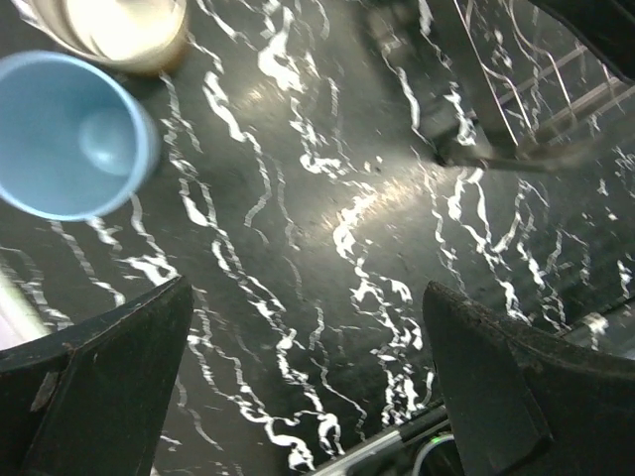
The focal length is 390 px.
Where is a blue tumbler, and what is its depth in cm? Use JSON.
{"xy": [80, 143], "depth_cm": 27.7}
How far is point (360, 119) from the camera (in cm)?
31.6
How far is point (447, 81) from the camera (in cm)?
32.3
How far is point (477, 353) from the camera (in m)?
0.099
